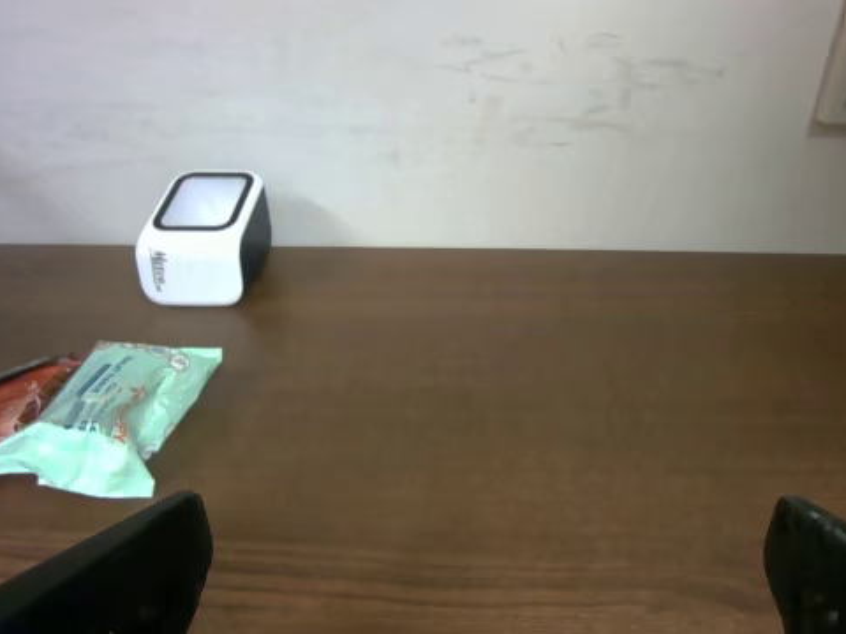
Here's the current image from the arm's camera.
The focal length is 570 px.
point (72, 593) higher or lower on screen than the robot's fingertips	Lower.
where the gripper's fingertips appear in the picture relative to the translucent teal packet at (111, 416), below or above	Below.
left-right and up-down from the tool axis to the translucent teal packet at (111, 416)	8.2 in to the left, 4.4 in down.
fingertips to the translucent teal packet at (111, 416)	11.9 in.
